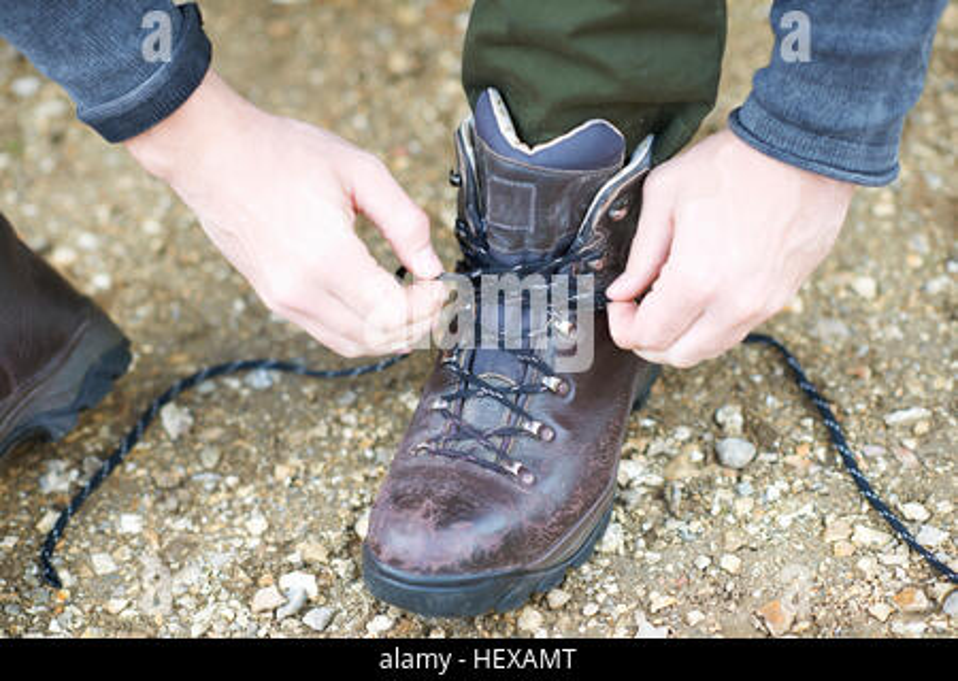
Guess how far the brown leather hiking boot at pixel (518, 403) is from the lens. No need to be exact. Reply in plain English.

The brown leather hiking boot at pixel (518, 403) sits about 29 inches away.

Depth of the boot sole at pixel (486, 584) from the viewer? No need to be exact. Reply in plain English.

Close to 27 inches.

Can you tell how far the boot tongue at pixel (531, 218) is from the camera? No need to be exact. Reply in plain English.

It's 28 inches away.

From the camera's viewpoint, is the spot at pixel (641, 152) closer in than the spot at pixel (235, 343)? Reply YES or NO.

YES

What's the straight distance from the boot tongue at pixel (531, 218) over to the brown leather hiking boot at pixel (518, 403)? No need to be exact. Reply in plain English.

Straight line: 4 inches.

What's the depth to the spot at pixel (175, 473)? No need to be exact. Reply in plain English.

I'd say 32 inches.

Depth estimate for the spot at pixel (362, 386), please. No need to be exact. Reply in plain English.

That's 33 inches.

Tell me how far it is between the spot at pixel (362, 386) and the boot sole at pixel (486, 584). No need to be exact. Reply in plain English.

It comes to 7 inches.

